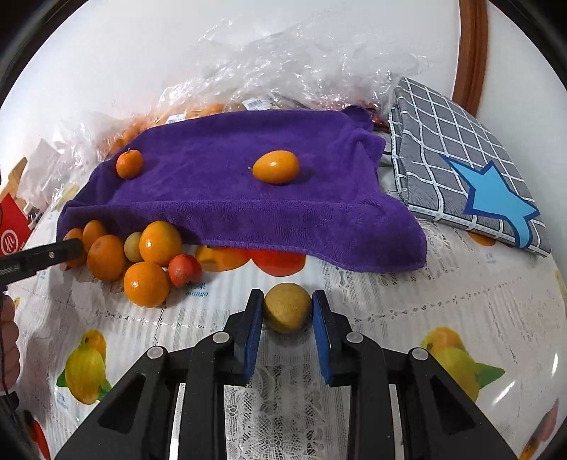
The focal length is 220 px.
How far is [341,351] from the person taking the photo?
70 millimetres

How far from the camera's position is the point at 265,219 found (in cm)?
13.6

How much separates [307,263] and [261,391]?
3.46 inches

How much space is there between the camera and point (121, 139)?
0.308 meters

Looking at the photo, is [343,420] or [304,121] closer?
[343,420]

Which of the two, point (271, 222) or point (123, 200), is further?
point (123, 200)

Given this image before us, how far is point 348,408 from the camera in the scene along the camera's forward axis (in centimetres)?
8.6

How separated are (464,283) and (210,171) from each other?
265mm

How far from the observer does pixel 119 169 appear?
8.50 inches

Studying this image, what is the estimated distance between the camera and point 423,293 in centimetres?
12.5

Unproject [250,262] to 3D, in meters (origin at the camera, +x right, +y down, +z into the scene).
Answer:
(-0.027, 0.015, 0.152)

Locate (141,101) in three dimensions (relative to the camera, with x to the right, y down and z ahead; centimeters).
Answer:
(-33.9, -32.4, 33.9)

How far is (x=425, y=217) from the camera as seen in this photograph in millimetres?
163

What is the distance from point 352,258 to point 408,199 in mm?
82

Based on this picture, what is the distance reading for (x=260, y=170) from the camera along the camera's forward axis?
187 millimetres

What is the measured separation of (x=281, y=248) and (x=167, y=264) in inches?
3.25

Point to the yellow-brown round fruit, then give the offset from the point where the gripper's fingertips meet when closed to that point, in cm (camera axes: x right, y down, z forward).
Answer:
(288,307), offset (-0.1, -0.4, -2.5)

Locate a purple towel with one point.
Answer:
[248,198]

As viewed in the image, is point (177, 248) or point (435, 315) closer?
point (435, 315)
